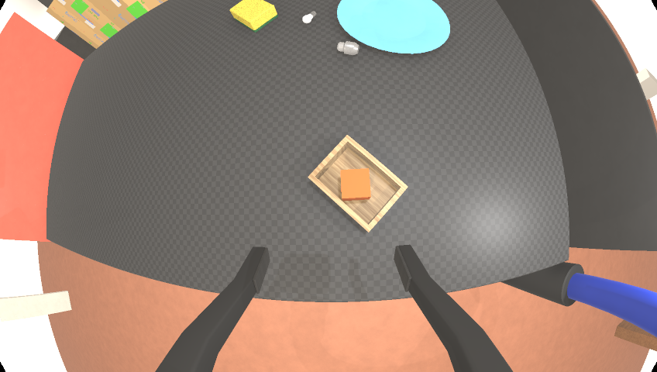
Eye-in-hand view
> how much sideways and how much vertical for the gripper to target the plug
31 mm to the right; 187 mm up
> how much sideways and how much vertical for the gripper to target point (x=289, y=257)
62 mm to the left; 135 mm down
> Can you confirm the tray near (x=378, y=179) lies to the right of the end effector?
Yes
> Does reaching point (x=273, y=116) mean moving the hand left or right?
Left
